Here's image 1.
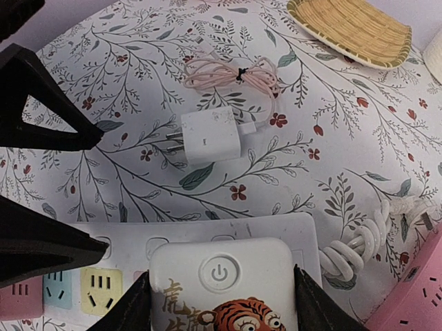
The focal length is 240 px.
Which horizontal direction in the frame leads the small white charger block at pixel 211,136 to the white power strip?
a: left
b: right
a
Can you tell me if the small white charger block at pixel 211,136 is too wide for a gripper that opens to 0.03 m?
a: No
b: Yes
b
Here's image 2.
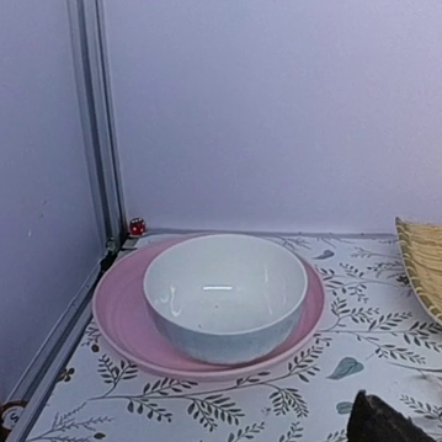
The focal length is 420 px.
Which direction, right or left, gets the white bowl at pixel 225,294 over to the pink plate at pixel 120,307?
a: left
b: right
a
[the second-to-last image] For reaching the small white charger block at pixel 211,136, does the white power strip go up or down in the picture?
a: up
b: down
a
